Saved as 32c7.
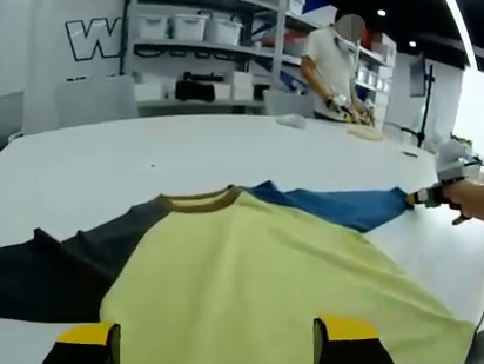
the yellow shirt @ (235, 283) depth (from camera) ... 22.7cm.
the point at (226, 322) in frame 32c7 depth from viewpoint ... 18.5cm.
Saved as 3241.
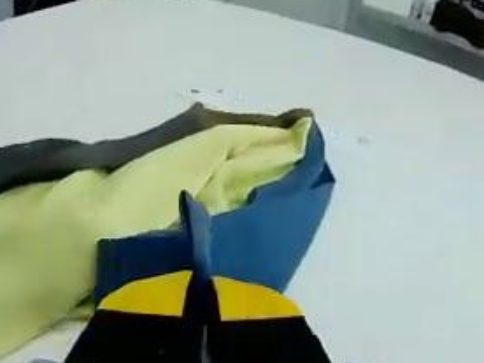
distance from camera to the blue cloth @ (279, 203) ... 29.3cm.
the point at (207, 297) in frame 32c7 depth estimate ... 20.6cm.
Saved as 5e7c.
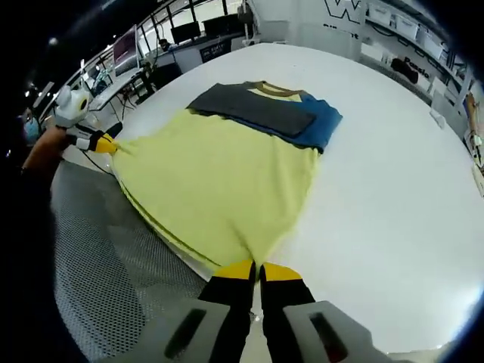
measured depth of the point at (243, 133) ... 27.9cm.
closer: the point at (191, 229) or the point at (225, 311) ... The point at (225, 311).
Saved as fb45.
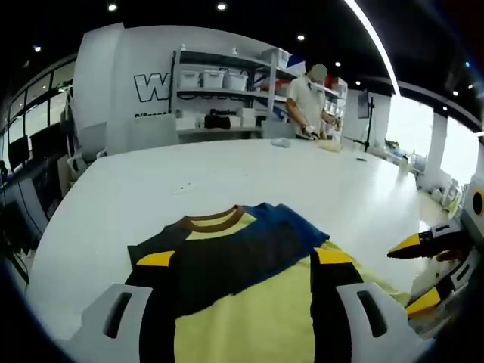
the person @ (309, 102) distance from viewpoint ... 139.8cm.
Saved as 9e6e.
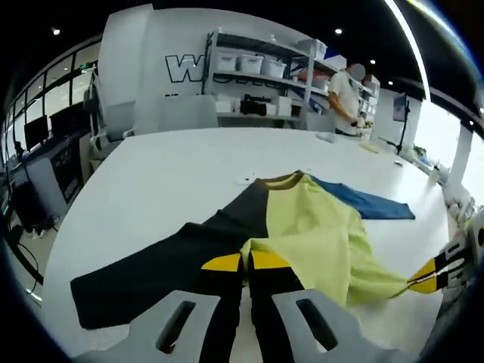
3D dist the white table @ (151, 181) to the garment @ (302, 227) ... 35.3cm.
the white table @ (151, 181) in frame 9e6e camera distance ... 35.1cm.
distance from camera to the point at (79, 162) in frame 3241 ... 25.4cm.
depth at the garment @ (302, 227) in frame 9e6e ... 25.0cm.
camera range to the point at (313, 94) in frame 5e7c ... 33.6cm.
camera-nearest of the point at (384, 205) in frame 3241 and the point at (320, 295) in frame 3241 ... The point at (320, 295) in frame 3241.
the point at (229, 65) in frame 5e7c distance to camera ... 51.5cm.
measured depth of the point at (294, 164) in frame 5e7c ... 23.3cm.
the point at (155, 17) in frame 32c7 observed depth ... 168.0cm.
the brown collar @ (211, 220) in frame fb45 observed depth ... 31.9cm.
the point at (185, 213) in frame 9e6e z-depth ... 27.4cm.
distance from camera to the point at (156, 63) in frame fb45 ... 166.0cm.
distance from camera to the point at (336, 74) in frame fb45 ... 370.7cm.
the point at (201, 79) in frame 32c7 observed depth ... 269.8cm.
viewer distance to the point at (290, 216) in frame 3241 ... 29.3cm.
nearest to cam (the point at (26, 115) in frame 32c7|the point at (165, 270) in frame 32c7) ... The point at (165, 270) in frame 32c7.
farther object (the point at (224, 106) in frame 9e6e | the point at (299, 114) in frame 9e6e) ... The point at (299, 114) in frame 9e6e.
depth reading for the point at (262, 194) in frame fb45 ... 44.4cm.
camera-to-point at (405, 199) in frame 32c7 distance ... 48.0cm.
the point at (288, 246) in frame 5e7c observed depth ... 18.2cm.
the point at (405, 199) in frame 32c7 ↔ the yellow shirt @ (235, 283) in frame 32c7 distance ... 46.2cm.
